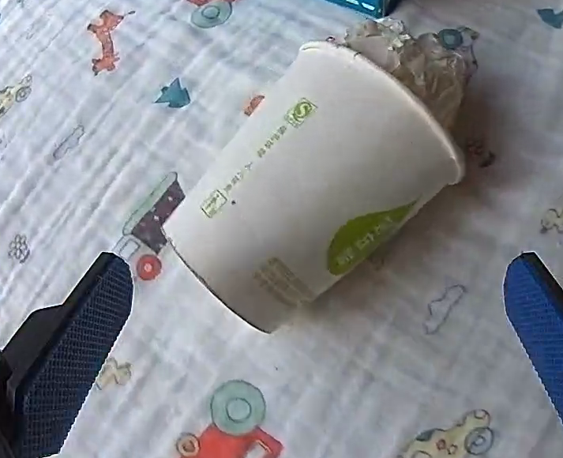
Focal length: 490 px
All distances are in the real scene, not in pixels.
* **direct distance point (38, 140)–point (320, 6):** 16.7 cm.
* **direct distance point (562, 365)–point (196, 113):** 18.9 cm.
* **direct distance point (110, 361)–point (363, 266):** 11.1 cm.
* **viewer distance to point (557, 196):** 17.6 cm.
